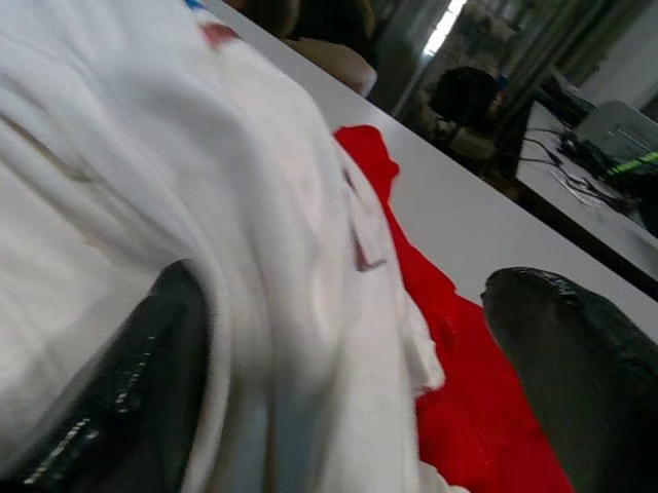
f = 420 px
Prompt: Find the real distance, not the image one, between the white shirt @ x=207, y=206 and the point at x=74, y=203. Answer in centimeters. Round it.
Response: 3 cm

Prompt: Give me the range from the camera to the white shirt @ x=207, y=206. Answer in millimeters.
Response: 96 mm

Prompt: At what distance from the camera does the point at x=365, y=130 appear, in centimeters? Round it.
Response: 48 cm

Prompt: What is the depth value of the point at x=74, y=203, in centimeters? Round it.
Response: 10 cm

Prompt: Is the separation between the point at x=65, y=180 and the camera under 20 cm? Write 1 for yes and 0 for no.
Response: 1

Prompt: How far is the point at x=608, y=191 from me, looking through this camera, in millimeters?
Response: 1054 mm

